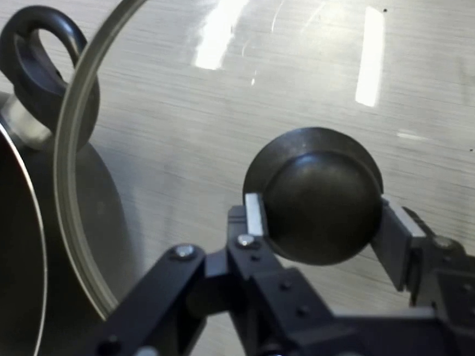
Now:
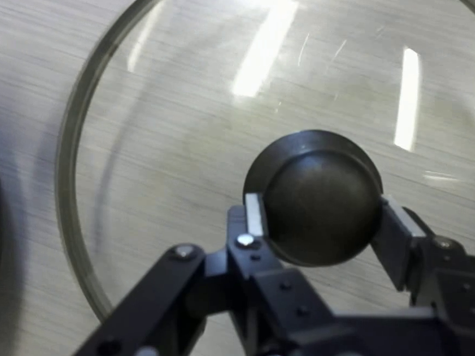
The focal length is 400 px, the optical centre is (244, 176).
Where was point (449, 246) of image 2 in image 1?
on the gripper
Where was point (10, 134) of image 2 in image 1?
[129, 170]
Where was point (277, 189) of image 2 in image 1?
moved
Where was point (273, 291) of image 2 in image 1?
on the gripper
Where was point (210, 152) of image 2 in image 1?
hidden
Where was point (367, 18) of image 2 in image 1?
[419, 46]
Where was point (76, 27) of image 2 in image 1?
[174, 82]
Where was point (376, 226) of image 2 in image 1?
on the gripper
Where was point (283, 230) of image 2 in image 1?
moved
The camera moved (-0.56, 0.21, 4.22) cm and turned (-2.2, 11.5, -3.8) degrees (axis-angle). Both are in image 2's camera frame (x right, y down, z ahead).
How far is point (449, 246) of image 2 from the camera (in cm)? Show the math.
Match in image 1: it moves with the camera, so can't triangulate
Estimated depth ≈ 12.4 cm
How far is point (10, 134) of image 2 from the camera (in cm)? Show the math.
Match in image 1: (129, 170)
Lens distortion: small
With the camera's turn undone = (129, 170) rotated by (2.2, -11.5, 3.8) degrees = (36, 142)
Disparity in x = 36 − 10 = 26 px
Pixels from centre = 36 − 244 = -208 px
Depth = (focal length × move right − pixels from centre × move ahead) / disparity = (400 × (-0.56) − (-208) × 4.22) / 26 = (-224 − (-877.76)) / 26 = 653.76 / 26 = 25.1 cm
